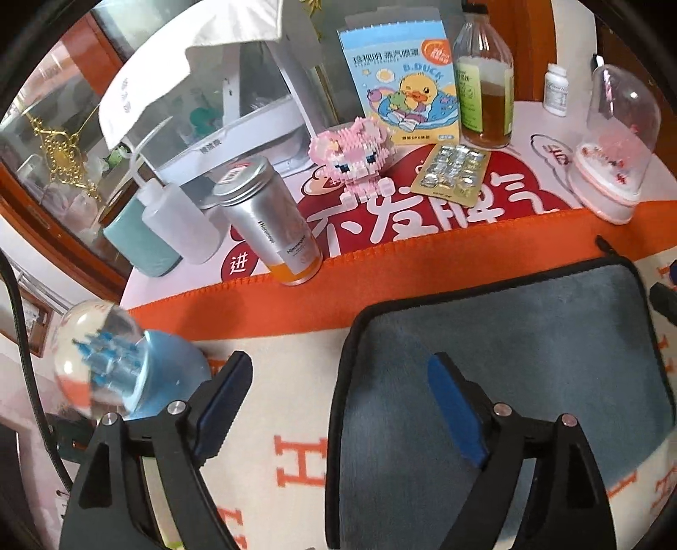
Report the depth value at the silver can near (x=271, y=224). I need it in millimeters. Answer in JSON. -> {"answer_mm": 186}
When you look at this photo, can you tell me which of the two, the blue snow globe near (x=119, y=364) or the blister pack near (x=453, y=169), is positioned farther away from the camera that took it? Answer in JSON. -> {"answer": "blister pack"}
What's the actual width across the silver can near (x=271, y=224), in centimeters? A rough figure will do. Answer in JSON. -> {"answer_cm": 5}
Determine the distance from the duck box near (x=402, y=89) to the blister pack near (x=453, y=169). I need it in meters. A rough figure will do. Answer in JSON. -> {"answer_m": 0.12}
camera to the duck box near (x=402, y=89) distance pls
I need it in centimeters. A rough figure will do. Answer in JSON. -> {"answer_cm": 24}
